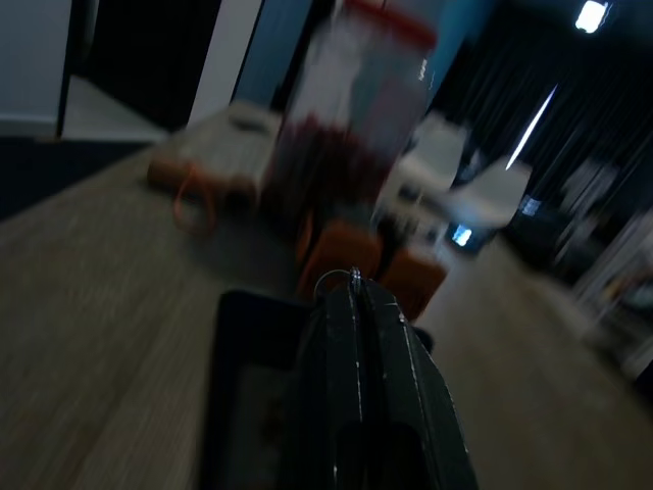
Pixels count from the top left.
- please estimate depth for the spot at pixel <349, 166>
- 45.9 cm
- So how far is the spot at pixel <349, 166> from the spot at pixel <355, 370>?
- 40.7 cm
- Tell me the distance from the viewpoint to the spot at pixel <421, 402>.
- 6.5 cm
